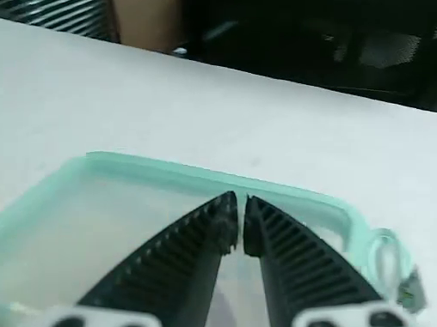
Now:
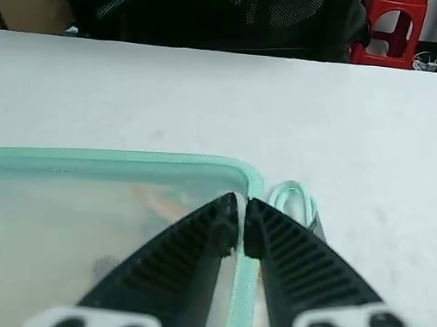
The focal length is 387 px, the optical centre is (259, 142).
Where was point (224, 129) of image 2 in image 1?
[318, 164]
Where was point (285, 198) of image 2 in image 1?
[377, 245]
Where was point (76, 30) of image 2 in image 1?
[183, 51]
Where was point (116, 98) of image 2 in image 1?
[218, 119]
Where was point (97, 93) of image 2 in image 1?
[202, 113]
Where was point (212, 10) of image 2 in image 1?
[312, 46]
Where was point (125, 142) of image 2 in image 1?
[223, 163]
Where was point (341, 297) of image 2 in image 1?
on the gripper
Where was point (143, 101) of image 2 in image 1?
[242, 126]
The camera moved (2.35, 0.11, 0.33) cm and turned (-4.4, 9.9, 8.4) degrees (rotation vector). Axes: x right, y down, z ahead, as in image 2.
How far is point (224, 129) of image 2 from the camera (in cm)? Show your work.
Same point in image 1: (318, 164)
Lens distortion: small
Corrected for the turn = (318, 164) rotated by (4.4, -9.9, -8.4) degrees = (251, 130)
Parallax in x = 251 − 224 = 27 px
Pixels from centre = 251 − 259 = -8 px
Depth = (focal length × move right − pixels from centre × move ahead) / parallax = (387 × 2.35 − (-8) × 0.33) / 27 = (909.45 − (-2.64)) / 27 = 912.09 / 27 = 33.8 cm
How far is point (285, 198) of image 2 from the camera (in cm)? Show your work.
Same point in image 1: (377, 245)
Lens distortion: small
Corrected for the turn = (377, 245) rotated by (4.4, -9.9, -8.4) degrees = (317, 198)
Parallax in x = 317 − 285 = 32 px
Pixels from centre = 317 − 259 = 58 px
Depth = (focal length × move right − pixels from centre × move ahead) / parallax = (387 × 2.35 − 58 × 0.33) / 32 = (909.45 − 19.14) / 32 = 890.31 / 32 = 27.8 cm
